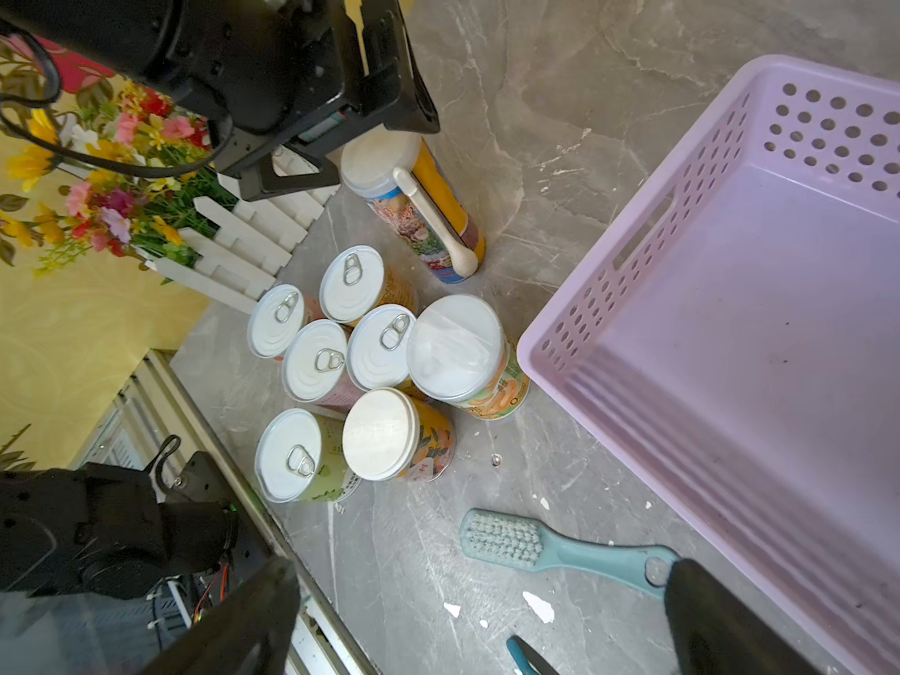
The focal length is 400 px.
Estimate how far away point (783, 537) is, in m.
0.25
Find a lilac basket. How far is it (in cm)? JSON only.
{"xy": [780, 335], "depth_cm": 28.3}
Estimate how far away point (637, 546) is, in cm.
28.1
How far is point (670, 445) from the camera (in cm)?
29.0
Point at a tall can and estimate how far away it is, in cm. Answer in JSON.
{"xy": [389, 167], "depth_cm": 27.7}
